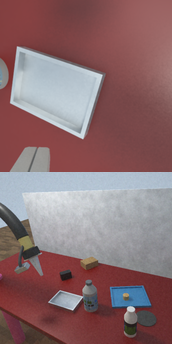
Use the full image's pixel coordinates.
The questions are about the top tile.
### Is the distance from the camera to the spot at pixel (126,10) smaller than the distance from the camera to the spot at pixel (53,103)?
yes

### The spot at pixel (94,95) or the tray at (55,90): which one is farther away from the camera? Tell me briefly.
The tray at (55,90) is farther.

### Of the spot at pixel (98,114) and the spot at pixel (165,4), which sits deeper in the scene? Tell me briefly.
Probably the spot at pixel (98,114).

